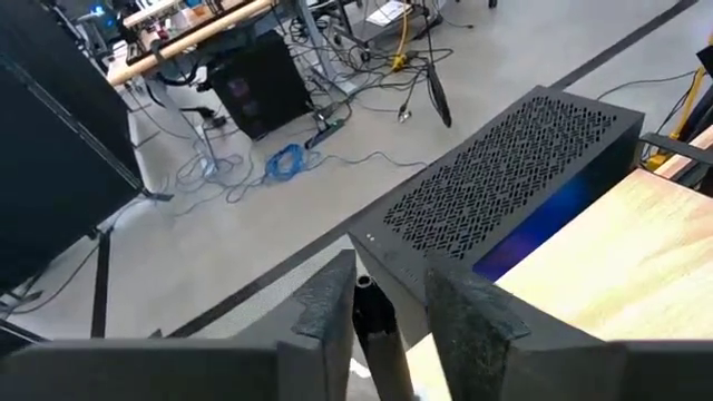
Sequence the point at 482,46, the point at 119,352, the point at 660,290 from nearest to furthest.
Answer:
the point at 119,352 → the point at 660,290 → the point at 482,46

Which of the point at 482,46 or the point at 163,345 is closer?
the point at 163,345

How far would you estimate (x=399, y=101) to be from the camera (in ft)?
6.842

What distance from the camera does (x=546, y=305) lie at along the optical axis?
23.2 centimetres

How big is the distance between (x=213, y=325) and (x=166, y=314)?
288mm

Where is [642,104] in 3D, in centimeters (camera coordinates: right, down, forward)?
(118.6, -42.0, 149.6)

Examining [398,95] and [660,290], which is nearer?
[660,290]

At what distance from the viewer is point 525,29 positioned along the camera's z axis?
2.192 m

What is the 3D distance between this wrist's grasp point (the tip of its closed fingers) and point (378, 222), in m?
0.631

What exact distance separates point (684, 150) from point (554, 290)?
13.0 cm

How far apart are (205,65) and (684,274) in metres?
2.238

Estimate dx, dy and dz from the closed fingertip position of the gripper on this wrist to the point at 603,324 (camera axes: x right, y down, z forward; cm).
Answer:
(13.6, 5.3, 10.5)

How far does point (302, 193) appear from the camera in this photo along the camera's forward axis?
181.9cm

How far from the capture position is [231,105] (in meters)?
2.138

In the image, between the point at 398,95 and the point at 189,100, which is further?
the point at 189,100

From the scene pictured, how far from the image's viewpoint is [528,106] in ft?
2.728

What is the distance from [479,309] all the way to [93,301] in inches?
89.26

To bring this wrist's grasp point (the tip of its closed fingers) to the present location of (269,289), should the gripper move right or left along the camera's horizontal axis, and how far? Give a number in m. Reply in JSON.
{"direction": "left", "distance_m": 0.379}

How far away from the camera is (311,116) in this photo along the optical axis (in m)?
2.312

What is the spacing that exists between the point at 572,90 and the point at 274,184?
1.546m

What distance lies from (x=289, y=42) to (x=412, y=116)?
3.745 feet

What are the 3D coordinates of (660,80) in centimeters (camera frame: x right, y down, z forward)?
(131.1, -53.8, 155.5)

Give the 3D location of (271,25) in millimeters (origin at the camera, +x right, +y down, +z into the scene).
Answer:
(-500, -1016, 2035)

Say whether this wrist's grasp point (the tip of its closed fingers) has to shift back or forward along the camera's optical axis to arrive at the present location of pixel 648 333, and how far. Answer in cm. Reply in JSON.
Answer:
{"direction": "forward", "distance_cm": 9.4}

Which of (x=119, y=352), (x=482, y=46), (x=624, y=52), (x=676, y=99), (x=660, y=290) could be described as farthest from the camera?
(x=482, y=46)

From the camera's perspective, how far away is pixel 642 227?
0.247 metres

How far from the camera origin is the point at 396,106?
206.7 cm
